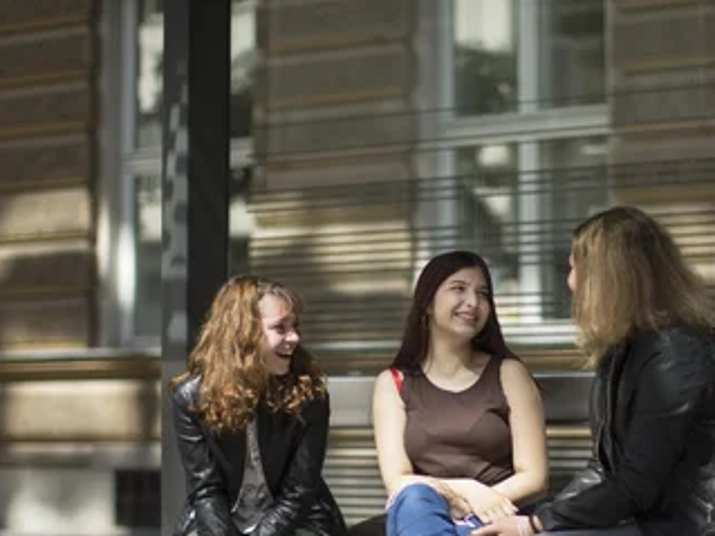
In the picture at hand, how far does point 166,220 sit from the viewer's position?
721 centimetres

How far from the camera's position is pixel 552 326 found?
757cm

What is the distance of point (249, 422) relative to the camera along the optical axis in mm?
6199

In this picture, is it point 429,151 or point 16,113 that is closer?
point 429,151

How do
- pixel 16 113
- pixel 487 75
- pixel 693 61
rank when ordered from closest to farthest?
pixel 693 61 → pixel 487 75 → pixel 16 113

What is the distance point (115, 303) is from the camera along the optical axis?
16.8 metres

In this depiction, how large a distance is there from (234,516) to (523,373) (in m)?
0.93

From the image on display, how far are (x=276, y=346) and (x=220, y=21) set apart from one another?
1506 mm

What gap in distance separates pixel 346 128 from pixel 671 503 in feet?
9.14

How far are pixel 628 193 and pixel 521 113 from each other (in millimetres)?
761

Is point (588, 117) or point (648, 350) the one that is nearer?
point (648, 350)

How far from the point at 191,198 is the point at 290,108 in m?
1.42

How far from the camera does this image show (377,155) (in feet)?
25.7

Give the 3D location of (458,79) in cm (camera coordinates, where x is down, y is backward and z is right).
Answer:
(-73, -843, 39)

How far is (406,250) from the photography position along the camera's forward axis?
7.70 meters

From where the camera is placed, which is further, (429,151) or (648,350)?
(429,151)

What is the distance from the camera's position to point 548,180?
25.1 ft

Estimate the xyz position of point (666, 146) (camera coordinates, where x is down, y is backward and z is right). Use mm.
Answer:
(-406, -7193, 1034)

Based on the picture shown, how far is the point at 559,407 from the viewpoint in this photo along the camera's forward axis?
269 inches

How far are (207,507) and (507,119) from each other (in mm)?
2350

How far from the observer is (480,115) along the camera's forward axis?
7930 mm

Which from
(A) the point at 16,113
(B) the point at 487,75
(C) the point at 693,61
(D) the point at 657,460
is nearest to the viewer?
(D) the point at 657,460

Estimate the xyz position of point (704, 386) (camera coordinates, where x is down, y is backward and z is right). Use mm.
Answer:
(303, -5466, 887)
